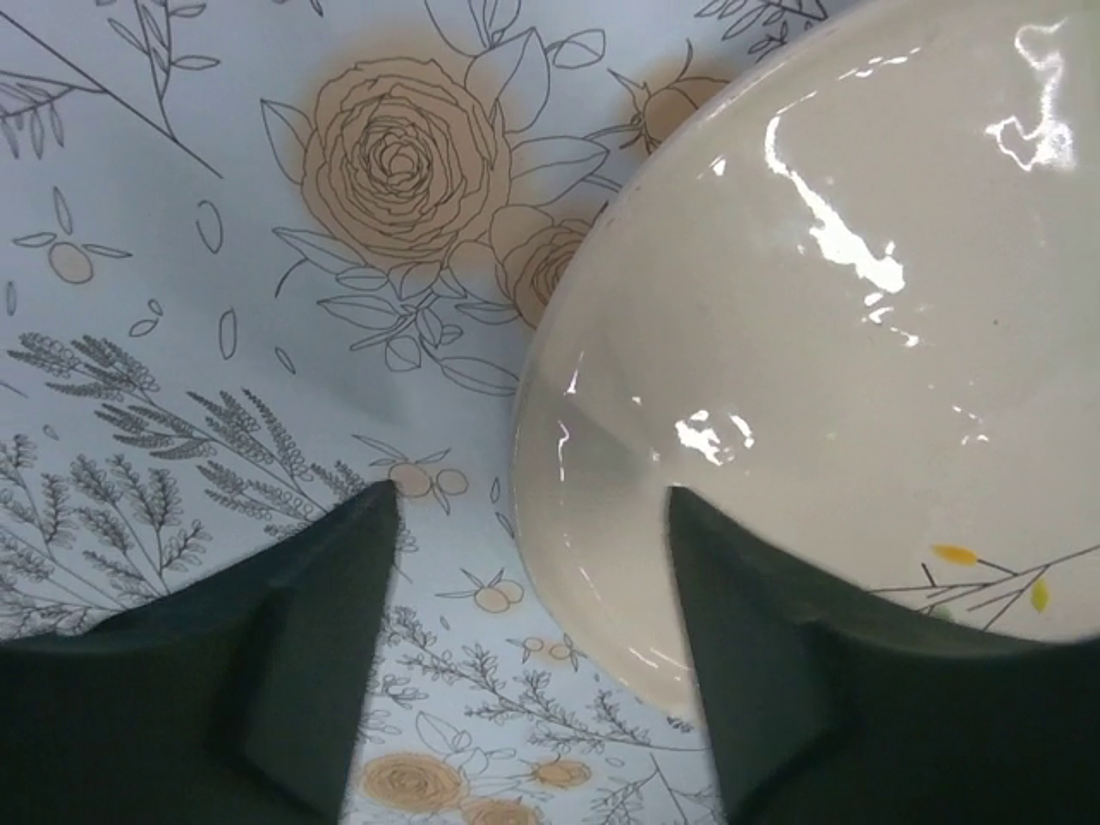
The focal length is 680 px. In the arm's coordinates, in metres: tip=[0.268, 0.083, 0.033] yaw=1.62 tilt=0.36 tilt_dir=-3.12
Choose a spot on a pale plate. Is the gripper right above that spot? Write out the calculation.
Pale plate: pixel (827, 322)
Spot straight below the gripper: (530, 461)
Error right in the image ≈ 0.065 m
Error up in the image ≈ 0.036 m
Image right, in the arm's axes = (cos(yaw), sin(yaw)) = (cos(1.62), sin(1.62)) = (-0.049, 0.999)
Image up, in the arm's axes = (-sin(yaw), cos(yaw)) = (-0.999, -0.049)
Move = error right × image right + error up × image up = 0.065 × (-0.049, 0.999) + 0.036 × (-0.999, -0.049) = (-0.039, 0.063) m
Goal = tip + move = (0.268, 0.083) + (-0.039, 0.063) = (0.229, 0.146) m
Distance to move = √((-0.039)² + 0.063²) = 0.074 m
Lined up (within 0.02 m)? 0.074 ≥ 0.02, so no
